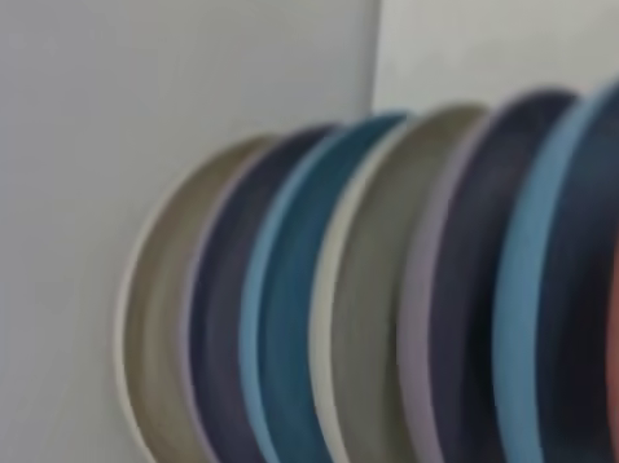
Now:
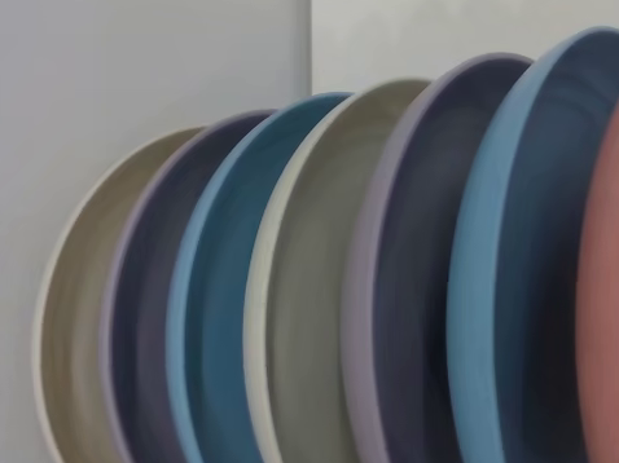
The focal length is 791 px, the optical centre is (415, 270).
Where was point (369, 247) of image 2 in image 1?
[429, 255]
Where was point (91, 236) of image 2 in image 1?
[169, 234]
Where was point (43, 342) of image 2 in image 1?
[123, 327]
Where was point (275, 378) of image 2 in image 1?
[336, 367]
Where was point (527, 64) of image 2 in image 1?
[574, 95]
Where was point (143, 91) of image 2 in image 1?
[216, 104]
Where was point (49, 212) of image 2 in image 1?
[130, 211]
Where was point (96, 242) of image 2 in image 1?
[173, 240]
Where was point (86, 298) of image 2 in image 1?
[161, 289]
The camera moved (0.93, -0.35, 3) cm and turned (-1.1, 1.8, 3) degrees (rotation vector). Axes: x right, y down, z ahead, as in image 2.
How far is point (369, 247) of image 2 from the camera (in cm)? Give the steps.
Match in image 1: (429, 255)
Lens distortion: small
Without the rotation = (429, 255) rotated by (1.1, -1.8, -3) degrees = (403, 240)
Disparity in x = 403 - 369 = 34 px
Pixels from centre = 403 - 415 = -12 px
Depth = (focal length * move right - pixels from centre * move ahead) / disparity = (791 * 0.93 - (-12) * 3) / 34 = (735.63 - (-36)) / 34 = 771.63 / 34 = 22.7 cm
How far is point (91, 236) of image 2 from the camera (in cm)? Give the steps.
Match in image 1: (169, 234)
Lens distortion: small
Without the rotation = (169, 234) rotated by (1.1, -1.8, -3) degrees = (139, 232)
Disparity in x = 139 - 91 = 48 px
Pixels from centre = 139 - 415 = -276 px
Depth = (focal length * move right - pixels from centre * move ahead) / disparity = (791 * 0.93 - (-276) * 3) / 48 = (735.63 - (-828)) / 48 = 1563.63 / 48 = 32.6 cm
